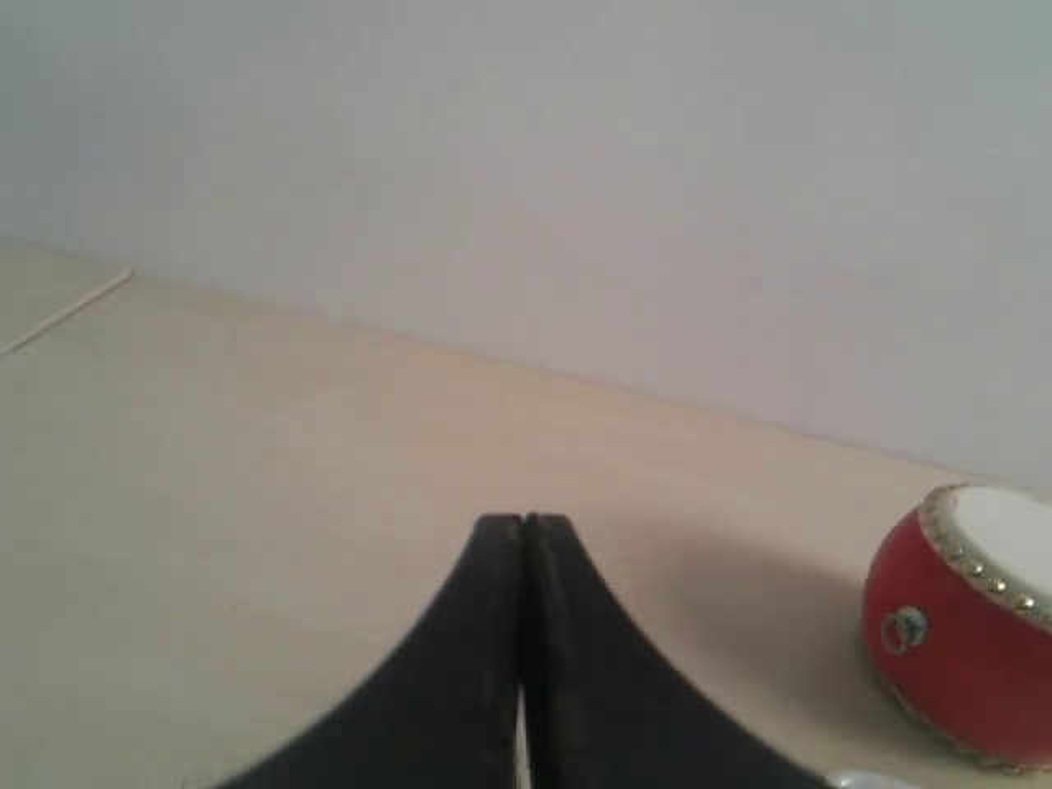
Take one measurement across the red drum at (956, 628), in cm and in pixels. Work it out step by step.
Physical size ≈ 14.0 cm
Edges: (956, 485), (956, 747)
Size in pixels = 747 - 485 = 262 px
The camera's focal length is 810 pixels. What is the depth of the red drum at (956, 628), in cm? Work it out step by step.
Depth = focal length · physical size / size in pixels = 810 · 14.0 / 262 = 43.3 cm
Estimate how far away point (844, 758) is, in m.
0.415
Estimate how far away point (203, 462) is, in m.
0.512
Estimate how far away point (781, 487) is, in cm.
65.0
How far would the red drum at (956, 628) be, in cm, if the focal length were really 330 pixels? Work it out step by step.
Depth = focal length · physical size / size in pixels = 330 · 14.0 / 262 = 17.6 cm
